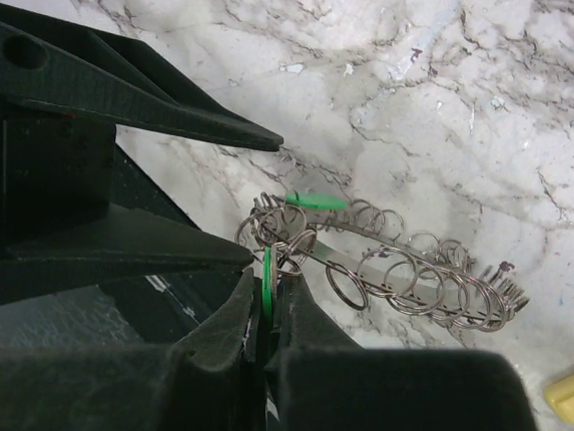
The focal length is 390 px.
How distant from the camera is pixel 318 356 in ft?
0.108

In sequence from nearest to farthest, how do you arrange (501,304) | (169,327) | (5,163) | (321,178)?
1. (5,163)
2. (501,304)
3. (321,178)
4. (169,327)

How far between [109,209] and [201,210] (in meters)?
0.169

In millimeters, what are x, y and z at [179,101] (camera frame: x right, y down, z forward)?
(-42, -44, 155)

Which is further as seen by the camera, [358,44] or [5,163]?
[358,44]

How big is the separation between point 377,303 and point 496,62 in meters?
0.178

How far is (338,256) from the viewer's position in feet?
0.918

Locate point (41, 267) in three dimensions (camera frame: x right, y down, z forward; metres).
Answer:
(-0.080, 0.017, 0.128)

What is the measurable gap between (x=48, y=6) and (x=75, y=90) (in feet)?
1.224

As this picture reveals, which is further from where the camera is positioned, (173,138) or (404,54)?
(173,138)

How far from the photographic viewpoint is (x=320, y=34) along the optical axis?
287 millimetres

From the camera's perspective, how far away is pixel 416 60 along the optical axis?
0.262 metres

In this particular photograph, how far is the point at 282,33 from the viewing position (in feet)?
0.981

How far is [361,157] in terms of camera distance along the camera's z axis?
28.2 centimetres

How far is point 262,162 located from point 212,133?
182 mm

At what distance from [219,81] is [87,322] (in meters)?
0.280

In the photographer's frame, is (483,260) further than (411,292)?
No

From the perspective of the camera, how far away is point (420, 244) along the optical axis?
27.0cm

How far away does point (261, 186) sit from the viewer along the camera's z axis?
316 mm

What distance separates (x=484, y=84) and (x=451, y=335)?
0.549 feet

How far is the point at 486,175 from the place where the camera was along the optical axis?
9.83 inches

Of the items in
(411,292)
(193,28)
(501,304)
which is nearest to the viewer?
(501,304)

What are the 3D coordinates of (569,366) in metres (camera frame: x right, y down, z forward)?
(0.178, 0.095, 0.237)
